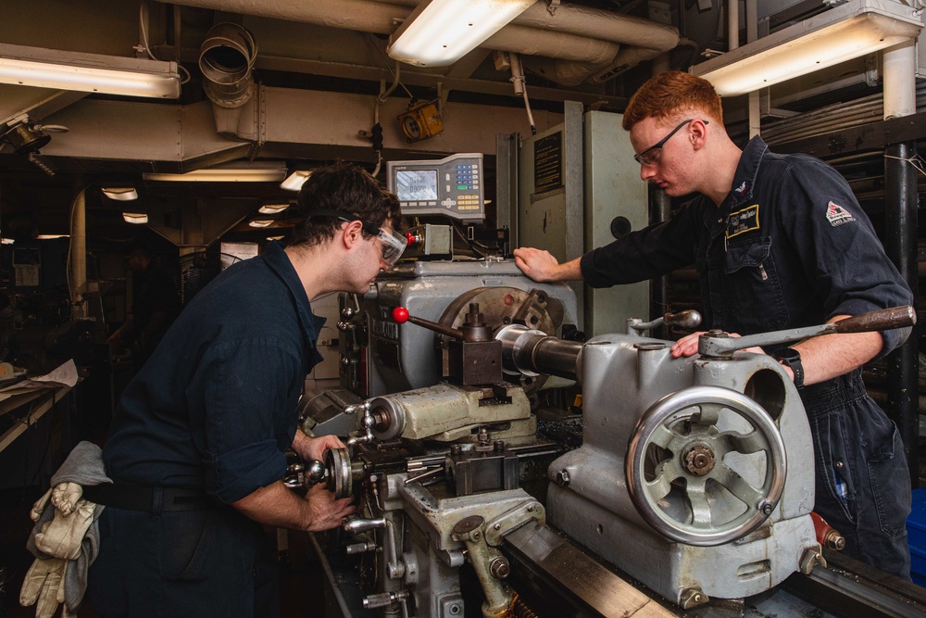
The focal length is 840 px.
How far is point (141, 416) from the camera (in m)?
1.560
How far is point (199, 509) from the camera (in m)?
1.561
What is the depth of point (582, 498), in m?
1.376
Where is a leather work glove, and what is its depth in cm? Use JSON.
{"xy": [66, 532], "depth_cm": 150.1}
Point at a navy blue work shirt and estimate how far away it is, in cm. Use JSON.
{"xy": [767, 250], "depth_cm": 158.0}
